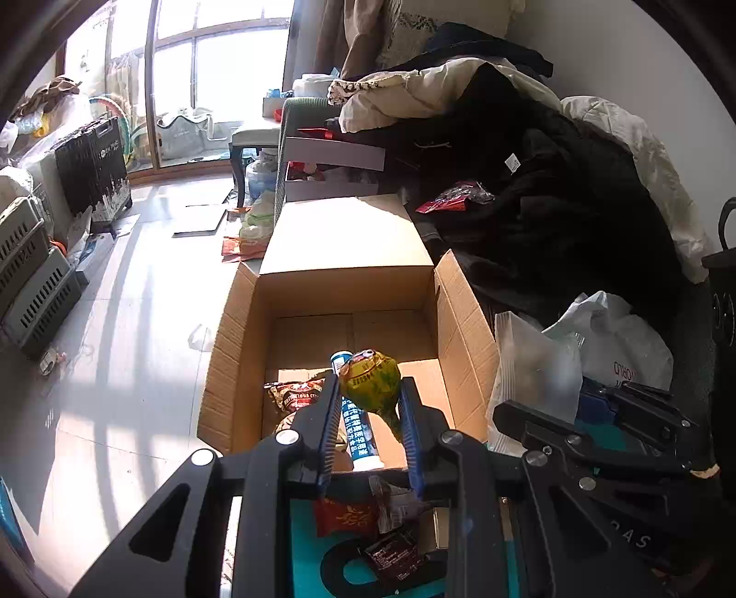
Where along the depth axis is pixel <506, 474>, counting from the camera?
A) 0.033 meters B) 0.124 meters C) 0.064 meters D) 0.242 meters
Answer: C
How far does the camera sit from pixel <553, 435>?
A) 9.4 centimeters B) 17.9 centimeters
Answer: A
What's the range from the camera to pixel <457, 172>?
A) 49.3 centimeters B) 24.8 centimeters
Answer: A
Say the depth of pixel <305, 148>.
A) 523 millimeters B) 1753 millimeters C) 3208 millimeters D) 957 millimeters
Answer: A
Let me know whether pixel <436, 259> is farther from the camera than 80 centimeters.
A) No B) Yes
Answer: A
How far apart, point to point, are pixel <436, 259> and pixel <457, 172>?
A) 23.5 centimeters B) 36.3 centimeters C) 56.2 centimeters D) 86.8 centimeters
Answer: A
